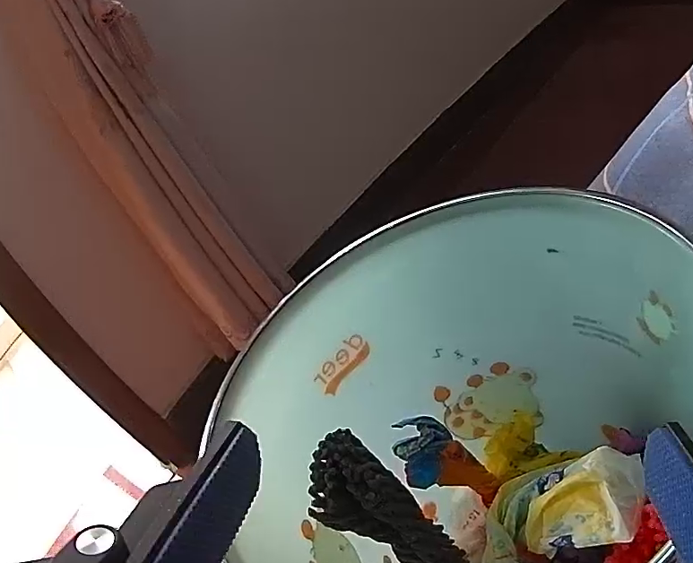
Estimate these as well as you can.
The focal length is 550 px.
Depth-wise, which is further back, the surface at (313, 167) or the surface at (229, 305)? It's the surface at (313, 167).
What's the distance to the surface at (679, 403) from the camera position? Close to 23 cm.
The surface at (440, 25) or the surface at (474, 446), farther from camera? The surface at (440, 25).
